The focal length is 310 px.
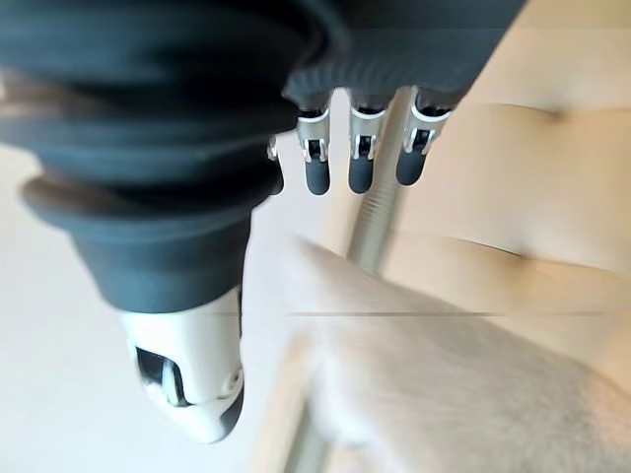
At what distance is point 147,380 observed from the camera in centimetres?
7.8

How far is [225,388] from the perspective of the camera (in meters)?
0.086

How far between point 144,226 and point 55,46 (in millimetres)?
24

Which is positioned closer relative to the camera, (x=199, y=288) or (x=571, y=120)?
(x=199, y=288)

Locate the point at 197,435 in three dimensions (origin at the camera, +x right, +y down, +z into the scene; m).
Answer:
(-0.031, 0.055, 0.094)

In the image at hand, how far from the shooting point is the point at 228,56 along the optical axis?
0.039 m

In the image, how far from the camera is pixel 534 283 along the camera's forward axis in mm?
367

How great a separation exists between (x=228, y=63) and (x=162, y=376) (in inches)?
2.79

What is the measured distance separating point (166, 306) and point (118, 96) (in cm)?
3.9

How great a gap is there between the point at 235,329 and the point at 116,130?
0.053 meters

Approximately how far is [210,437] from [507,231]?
42.5 centimetres

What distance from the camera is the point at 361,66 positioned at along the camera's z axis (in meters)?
0.054

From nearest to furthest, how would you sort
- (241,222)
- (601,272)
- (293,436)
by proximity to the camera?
(241,222)
(601,272)
(293,436)

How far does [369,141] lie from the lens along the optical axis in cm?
15.2

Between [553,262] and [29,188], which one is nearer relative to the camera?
[29,188]

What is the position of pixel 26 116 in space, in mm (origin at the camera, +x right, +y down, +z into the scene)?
(-34, -16, 38)

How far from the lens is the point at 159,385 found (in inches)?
3.09

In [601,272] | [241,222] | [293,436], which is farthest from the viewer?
[293,436]

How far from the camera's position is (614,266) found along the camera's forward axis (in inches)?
13.13

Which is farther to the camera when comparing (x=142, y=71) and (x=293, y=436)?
(x=293, y=436)

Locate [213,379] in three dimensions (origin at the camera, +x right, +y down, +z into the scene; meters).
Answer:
(-0.023, 0.033, 0.081)

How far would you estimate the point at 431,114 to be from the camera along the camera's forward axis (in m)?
0.172
